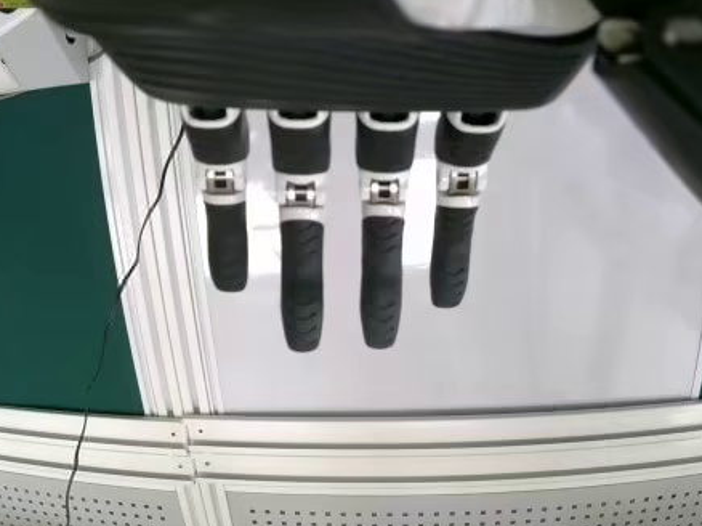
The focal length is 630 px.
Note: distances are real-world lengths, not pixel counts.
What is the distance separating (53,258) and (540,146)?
0.576 m

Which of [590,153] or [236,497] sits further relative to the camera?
[236,497]

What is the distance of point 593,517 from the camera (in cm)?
77.2

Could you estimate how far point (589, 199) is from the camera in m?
0.645

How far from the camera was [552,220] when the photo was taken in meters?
0.656

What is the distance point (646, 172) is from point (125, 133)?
0.571 metres

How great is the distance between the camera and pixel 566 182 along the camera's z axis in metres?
0.640

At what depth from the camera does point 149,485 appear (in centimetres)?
80.7

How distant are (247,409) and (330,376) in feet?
0.385

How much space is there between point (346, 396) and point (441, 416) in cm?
11.7

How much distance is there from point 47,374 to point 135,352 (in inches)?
5.54

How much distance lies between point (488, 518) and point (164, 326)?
48.3 cm

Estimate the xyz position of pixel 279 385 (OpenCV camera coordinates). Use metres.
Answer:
(-0.086, 0.148, 0.749)

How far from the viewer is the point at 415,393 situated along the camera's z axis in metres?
0.739

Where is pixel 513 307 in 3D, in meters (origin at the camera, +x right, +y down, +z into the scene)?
(0.182, 0.050, 0.693)

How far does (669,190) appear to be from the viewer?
638 mm

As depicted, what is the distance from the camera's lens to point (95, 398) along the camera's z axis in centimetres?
77.5

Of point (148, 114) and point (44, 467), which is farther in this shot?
point (44, 467)

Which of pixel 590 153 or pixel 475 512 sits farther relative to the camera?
pixel 475 512

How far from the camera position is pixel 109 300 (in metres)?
0.727

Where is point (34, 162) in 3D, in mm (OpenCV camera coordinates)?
(-370, -114, 673)
